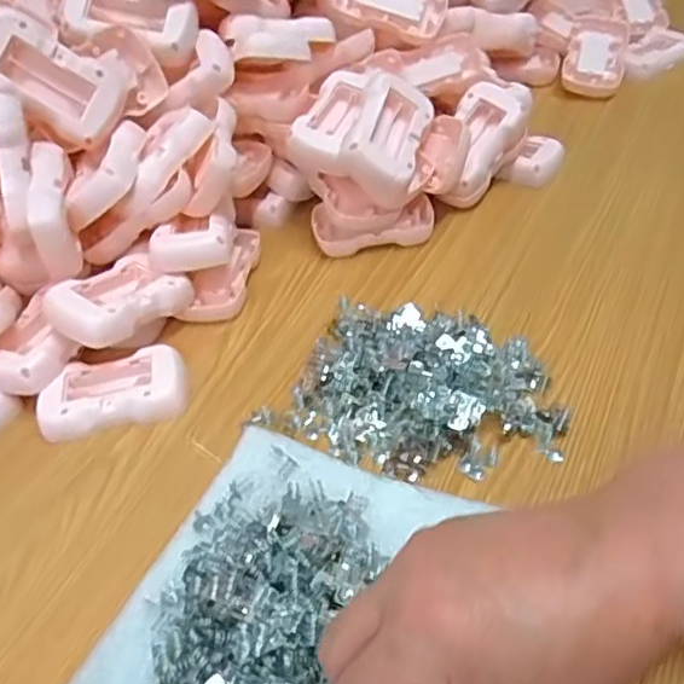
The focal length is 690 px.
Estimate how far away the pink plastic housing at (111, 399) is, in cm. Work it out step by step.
Opposite edges: (35, 409), (186, 376)
True size ≈ 9.4 cm
Apparent size = √((186 − 35)² + (409 − 376)²) = 155 px
Distance = focal length × true size / apparent size = 690 × 9.4 / 155 = 41.8 cm
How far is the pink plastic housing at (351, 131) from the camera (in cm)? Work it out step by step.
Opposite edges: (287, 138), (413, 197)
True size ≈ 9.8 cm
Apparent size = √((413 − 287)² + (197 − 138)²) = 139 px
Distance = focal length × true size / apparent size = 690 × 9.8 / 139 = 48.6 cm
